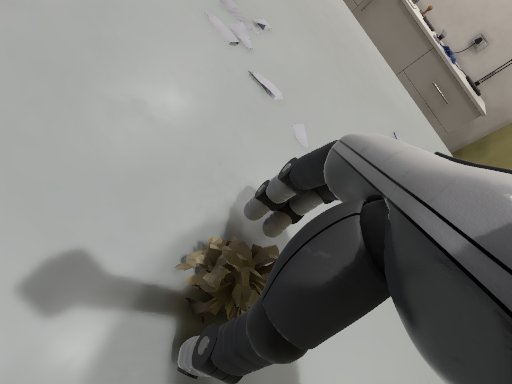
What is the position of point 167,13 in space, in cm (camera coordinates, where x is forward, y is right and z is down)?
(27.1, -7.6, -15.4)

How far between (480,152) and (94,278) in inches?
102.15

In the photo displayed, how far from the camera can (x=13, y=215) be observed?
135 millimetres

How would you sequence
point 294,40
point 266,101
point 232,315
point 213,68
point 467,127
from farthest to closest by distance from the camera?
point 467,127 → point 294,40 → point 266,101 → point 213,68 → point 232,315

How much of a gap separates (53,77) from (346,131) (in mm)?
324

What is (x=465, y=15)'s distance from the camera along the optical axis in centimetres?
219.0

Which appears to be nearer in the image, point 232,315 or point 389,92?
point 232,315

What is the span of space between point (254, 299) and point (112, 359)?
0.219ft

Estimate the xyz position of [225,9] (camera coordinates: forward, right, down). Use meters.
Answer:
(0.342, -0.033, -0.198)

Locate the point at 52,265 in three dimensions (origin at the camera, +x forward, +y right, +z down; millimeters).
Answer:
(136, -88, 32)

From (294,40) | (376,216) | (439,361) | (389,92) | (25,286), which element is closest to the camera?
(439,361)

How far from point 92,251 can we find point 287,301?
10.4 centimetres

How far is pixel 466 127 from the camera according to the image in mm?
2442

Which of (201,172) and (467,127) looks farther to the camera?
(467,127)

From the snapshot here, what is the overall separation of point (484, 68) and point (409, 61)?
635mm

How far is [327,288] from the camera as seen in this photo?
0.08 m

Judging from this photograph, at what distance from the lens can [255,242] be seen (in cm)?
21.8

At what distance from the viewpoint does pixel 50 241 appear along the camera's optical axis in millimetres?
140

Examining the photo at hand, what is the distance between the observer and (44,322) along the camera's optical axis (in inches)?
4.96

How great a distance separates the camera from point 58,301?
13.2 cm

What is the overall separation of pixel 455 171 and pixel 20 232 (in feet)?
0.53

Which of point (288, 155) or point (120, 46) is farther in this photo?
point (288, 155)

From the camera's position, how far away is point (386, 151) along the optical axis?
0.322 ft
